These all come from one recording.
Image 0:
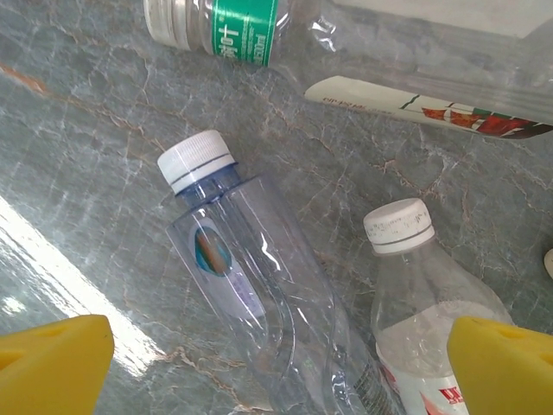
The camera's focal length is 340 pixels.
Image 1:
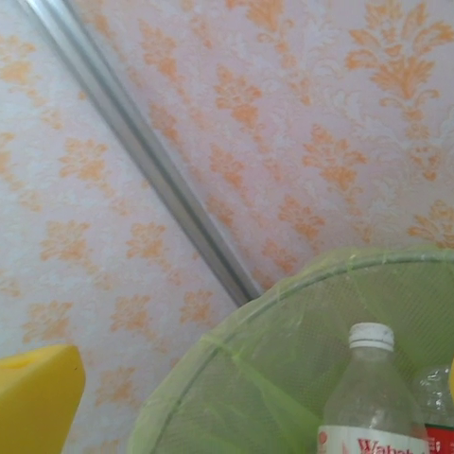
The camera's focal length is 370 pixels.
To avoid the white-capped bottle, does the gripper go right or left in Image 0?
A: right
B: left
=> B
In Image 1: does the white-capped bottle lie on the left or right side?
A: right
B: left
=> A
